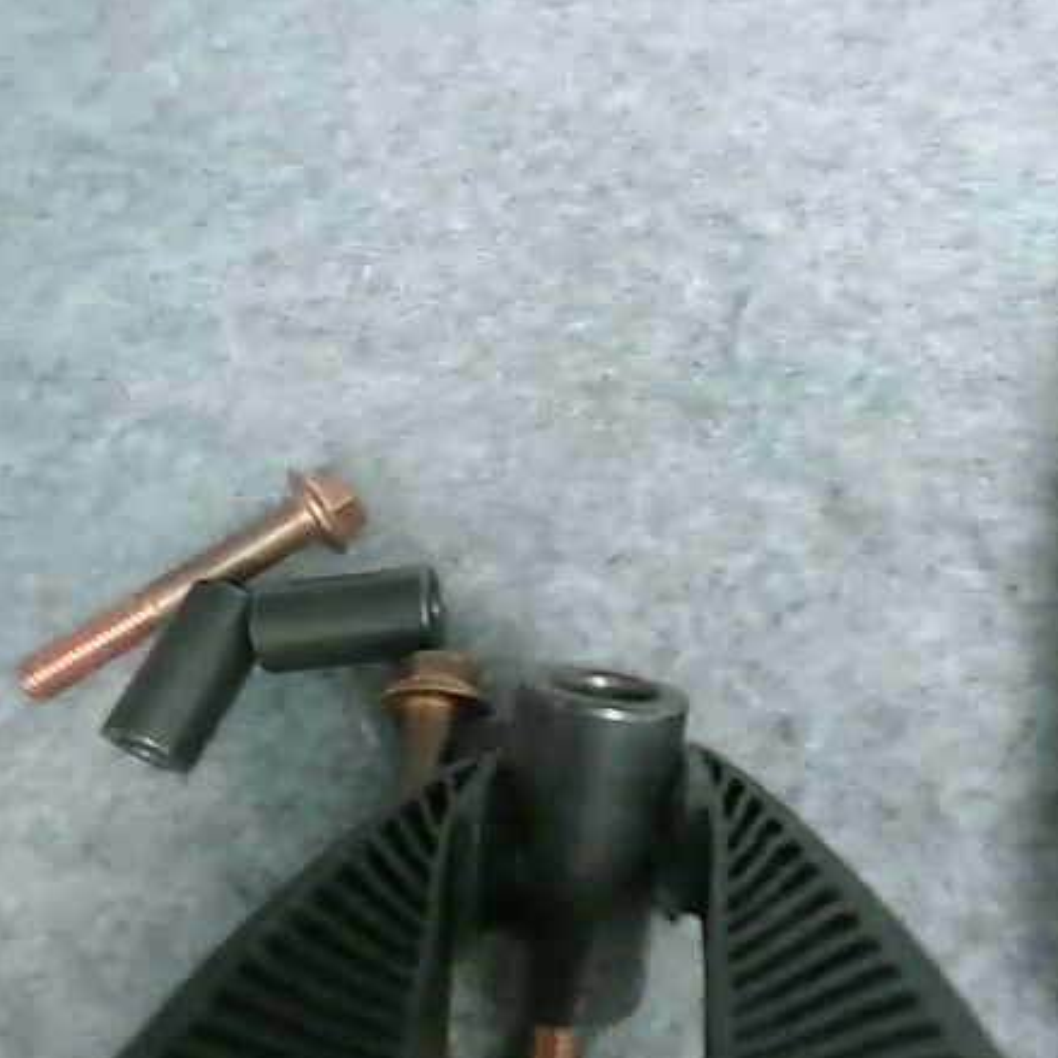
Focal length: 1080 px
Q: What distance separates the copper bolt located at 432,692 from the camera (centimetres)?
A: 19.3 cm
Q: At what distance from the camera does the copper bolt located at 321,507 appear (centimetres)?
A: 21.7 cm
